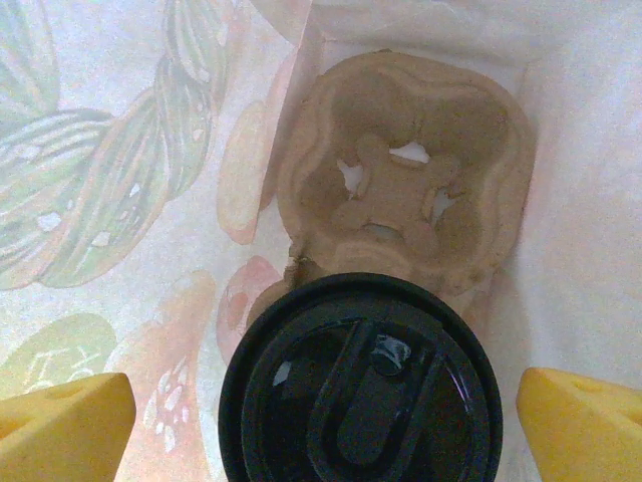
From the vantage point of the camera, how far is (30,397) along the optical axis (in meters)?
0.078

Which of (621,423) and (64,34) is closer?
(621,423)

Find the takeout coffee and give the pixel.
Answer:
(361,386)

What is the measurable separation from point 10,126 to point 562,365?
31.5 centimetres

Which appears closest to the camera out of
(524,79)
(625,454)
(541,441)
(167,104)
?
(625,454)

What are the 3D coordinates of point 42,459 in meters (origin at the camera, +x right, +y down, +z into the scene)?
(-0.047, 0.037, 0.066)

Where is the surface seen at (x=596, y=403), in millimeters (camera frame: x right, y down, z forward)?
(50, 30, 71)

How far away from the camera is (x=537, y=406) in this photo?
0.087 meters

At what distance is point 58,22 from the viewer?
0.725ft

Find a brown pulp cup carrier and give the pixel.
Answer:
[402,171]

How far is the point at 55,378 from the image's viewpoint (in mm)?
184

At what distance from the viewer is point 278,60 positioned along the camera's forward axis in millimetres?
218

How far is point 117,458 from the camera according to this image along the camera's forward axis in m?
0.089

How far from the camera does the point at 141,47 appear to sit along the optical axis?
22.1 centimetres

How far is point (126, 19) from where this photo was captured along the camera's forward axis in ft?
0.714

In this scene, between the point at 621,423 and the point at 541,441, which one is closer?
the point at 621,423

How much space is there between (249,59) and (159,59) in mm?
52

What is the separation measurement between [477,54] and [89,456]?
23.2cm

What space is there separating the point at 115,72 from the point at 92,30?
2.4 cm
